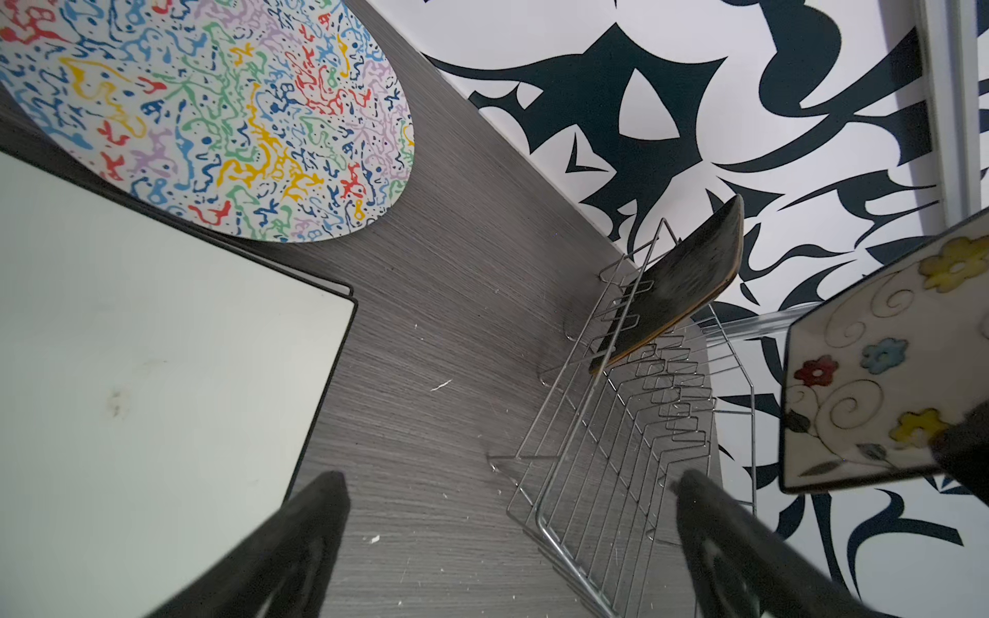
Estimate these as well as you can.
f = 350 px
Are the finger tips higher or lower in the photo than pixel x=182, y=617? In the photo, the finger tips appear higher than pixel x=182, y=617.
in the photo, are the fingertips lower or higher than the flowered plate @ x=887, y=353 The fingertips are lower in the photo.
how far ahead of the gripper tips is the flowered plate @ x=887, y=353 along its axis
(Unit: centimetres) Around 18 cm to go.
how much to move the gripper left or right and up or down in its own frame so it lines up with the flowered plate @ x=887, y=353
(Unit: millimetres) Shift 328 mm to the right and 86 mm down.
